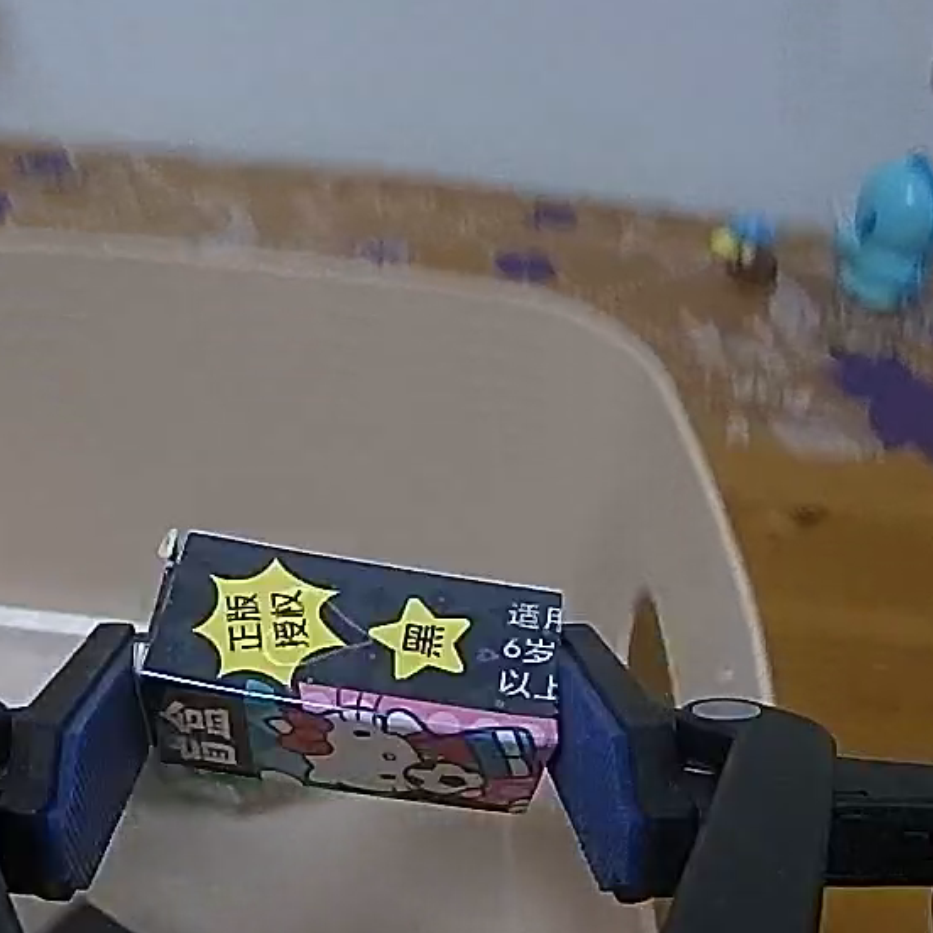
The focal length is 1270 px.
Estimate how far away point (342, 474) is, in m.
0.318
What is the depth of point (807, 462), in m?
0.449
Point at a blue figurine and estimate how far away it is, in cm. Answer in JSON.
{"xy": [900, 229], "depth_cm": 53.0}
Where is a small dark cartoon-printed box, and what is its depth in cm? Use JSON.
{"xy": [359, 676], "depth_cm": 13.2}
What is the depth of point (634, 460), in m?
0.274
